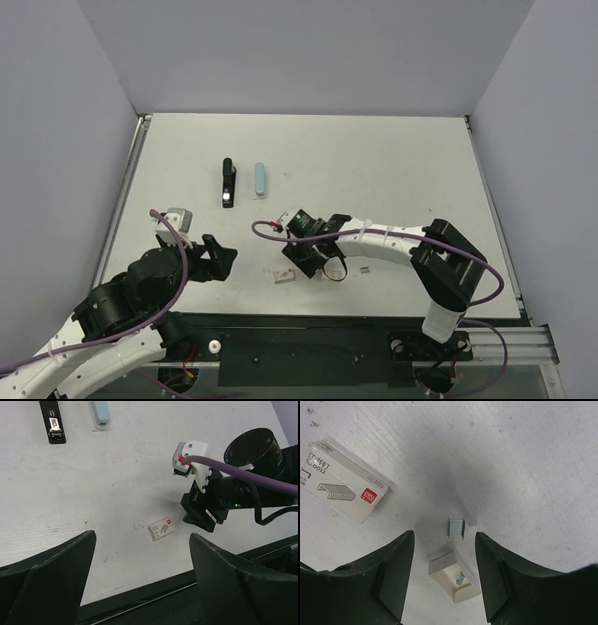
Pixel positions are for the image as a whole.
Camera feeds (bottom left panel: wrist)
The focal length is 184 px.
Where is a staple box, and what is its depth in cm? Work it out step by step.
Location: (160, 529)
Edges: (150, 533), (172, 523)
Apparent size = sqrt((172 - 150)**2 + (533 - 523)**2) = 24 px
Real size ~ 5.3 cm
Distance = focal length * real size / apparent size = 184 * 5.3 / 24 = 40.6 cm
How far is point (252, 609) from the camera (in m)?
0.061
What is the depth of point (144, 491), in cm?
40.8
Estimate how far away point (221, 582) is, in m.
0.082
